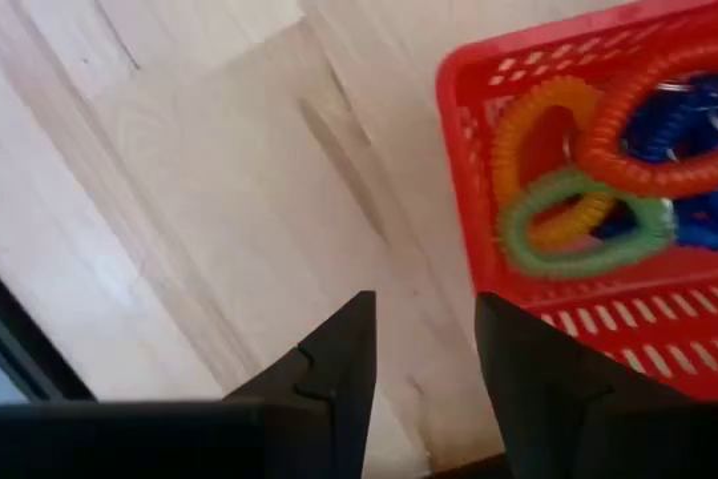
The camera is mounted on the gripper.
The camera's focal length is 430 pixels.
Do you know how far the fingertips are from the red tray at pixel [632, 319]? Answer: The gap is 9.6 centimeters.
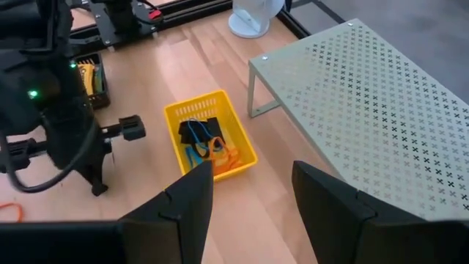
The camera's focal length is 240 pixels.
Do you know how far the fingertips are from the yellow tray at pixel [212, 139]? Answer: The gap is 30.7 centimeters.
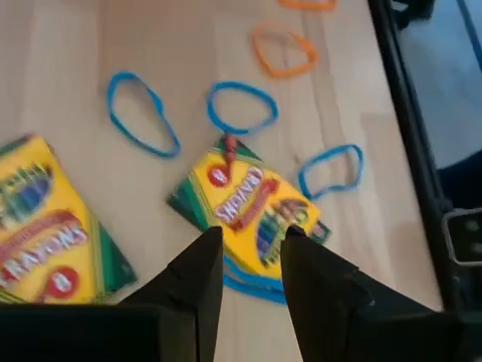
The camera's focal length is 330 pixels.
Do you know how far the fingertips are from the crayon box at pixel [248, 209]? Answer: The gap is 12.4 centimeters.
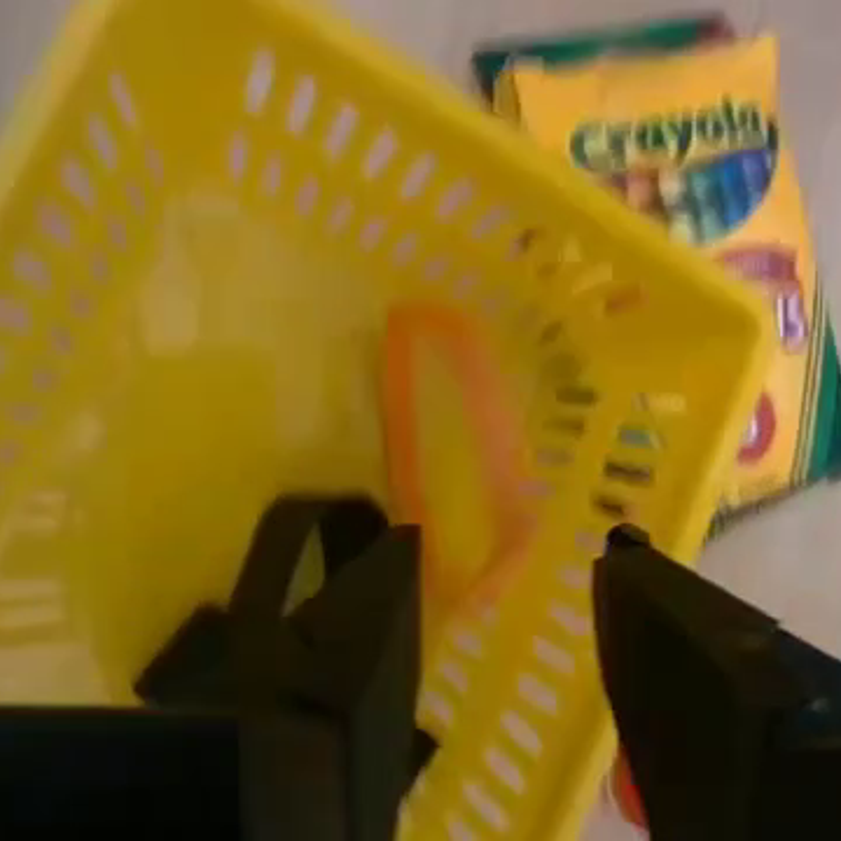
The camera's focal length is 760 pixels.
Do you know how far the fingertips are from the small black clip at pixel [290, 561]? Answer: The gap is 4.6 centimeters.
